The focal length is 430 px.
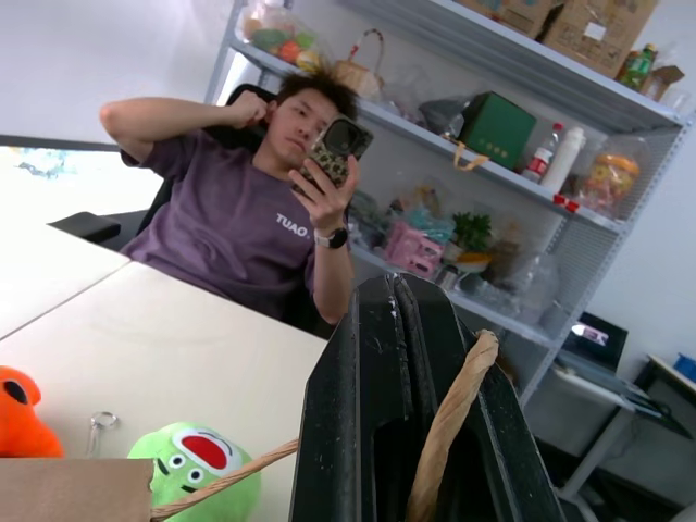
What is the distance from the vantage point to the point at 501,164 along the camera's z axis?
1434mm

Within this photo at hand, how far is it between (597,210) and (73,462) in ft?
5.295

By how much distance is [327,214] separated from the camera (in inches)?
27.63

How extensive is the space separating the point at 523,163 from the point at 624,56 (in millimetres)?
423

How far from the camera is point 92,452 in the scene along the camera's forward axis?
0.316 meters

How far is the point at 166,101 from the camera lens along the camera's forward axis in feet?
2.851

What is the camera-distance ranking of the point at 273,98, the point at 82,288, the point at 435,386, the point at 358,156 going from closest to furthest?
the point at 435,386 → the point at 82,288 → the point at 358,156 → the point at 273,98

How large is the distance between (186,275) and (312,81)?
0.539 m

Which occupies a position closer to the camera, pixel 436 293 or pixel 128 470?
pixel 436 293

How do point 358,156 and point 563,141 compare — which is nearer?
point 358,156

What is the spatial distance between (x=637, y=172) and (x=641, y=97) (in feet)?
0.771

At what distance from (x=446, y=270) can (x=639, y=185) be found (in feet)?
2.293

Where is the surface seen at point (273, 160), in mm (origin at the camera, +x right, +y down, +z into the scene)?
(-175, -242, 1024)

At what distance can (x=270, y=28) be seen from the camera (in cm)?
141.6

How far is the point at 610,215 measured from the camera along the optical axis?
1.418 m

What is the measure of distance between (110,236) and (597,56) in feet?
4.867

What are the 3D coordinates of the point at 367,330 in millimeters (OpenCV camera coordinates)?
(3, 11, 72)

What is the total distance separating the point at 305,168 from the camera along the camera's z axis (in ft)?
2.232

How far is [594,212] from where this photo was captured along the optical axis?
4.570 feet

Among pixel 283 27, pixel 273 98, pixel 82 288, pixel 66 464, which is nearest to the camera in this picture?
pixel 66 464

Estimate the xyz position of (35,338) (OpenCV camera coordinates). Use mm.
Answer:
(-301, 75, 409)

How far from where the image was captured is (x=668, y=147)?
133.5cm

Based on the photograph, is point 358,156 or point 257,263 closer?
point 358,156
